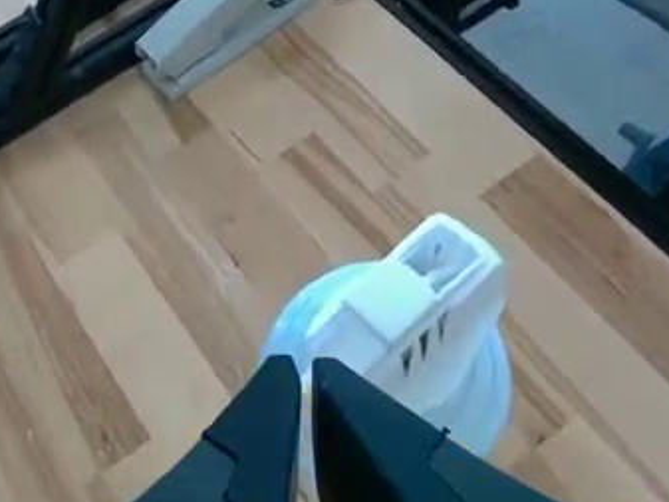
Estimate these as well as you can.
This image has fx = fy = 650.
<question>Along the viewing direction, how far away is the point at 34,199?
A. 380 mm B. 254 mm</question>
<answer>A</answer>
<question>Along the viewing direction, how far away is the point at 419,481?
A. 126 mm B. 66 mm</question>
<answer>B</answer>
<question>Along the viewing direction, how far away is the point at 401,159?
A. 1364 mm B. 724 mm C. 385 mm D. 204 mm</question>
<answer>C</answer>
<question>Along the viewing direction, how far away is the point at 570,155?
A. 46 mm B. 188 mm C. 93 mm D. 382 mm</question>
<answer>D</answer>
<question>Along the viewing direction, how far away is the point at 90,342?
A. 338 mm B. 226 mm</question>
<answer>A</answer>
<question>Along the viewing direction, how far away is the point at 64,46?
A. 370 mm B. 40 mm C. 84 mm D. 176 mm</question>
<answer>A</answer>
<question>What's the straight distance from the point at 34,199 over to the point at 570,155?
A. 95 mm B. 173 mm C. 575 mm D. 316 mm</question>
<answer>D</answer>
